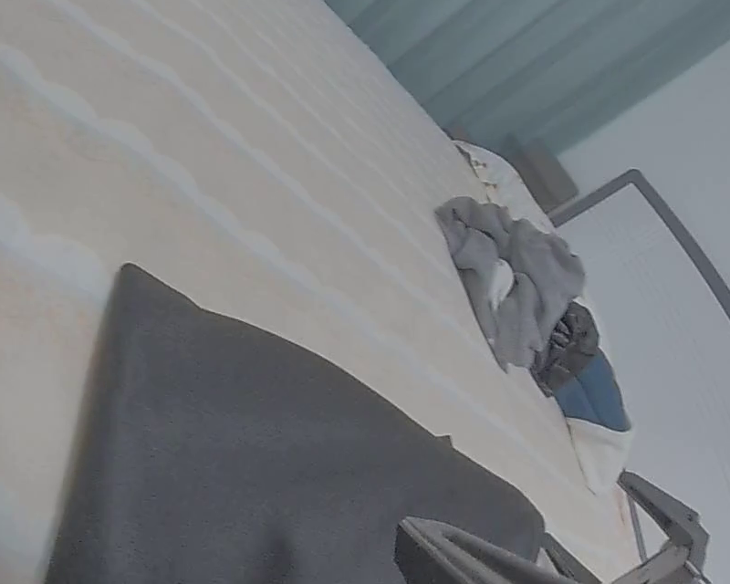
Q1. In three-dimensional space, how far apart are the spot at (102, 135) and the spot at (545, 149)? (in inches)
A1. 74.6

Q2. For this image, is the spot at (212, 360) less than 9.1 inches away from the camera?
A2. yes

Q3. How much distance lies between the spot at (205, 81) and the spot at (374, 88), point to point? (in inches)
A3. 23.8

